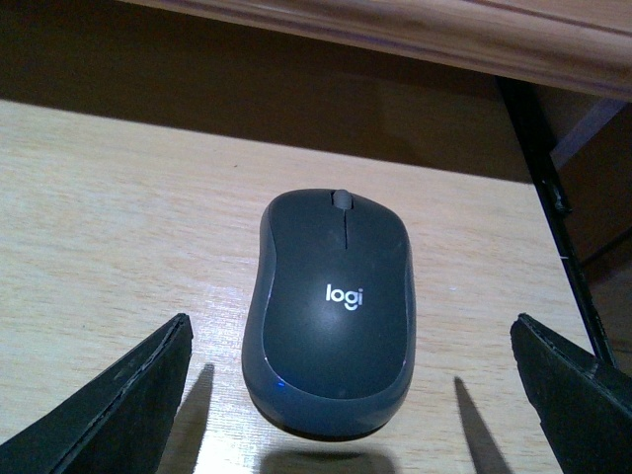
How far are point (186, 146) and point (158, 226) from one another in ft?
0.155

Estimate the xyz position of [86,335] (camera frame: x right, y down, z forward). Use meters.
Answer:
(-0.078, 0.032, 0.132)

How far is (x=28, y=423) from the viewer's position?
0.114m

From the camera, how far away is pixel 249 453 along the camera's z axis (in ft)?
0.386

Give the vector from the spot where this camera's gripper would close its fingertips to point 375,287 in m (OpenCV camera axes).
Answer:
(0.011, -0.008, 0.024)

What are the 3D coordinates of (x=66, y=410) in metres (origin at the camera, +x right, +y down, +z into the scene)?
(-0.043, 0.029, 0.067)

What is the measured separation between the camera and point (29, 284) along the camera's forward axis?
0.139 metres

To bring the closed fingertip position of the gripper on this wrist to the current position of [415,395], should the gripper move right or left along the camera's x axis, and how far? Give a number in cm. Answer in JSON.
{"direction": "right", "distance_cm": 2.7}

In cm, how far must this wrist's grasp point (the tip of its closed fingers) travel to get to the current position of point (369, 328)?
1.8

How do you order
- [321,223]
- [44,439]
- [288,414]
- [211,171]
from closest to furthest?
[44,439]
[288,414]
[321,223]
[211,171]

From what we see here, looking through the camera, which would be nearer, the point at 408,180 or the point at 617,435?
the point at 617,435

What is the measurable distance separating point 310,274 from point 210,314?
4.5 cm

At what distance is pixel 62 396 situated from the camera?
120 millimetres

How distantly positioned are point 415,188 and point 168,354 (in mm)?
146

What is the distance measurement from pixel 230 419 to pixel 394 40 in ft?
0.474

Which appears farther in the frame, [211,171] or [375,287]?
[211,171]

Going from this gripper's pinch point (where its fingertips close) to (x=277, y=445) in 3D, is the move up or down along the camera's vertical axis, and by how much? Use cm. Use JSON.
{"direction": "down", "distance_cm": 4.0}

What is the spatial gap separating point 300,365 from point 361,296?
0.028 metres

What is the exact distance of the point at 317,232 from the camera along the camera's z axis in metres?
0.134

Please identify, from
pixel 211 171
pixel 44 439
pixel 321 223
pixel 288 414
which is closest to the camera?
pixel 44 439

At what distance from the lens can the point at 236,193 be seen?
0.583 ft

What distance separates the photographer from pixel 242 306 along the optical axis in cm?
14.6

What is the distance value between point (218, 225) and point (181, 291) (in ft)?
0.111

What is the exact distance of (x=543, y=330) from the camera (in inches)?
3.59

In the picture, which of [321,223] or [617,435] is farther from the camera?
[321,223]

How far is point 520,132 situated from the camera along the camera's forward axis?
22.6 centimetres

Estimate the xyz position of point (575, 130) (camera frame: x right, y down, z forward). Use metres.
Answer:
(0.137, -0.059, 0.205)
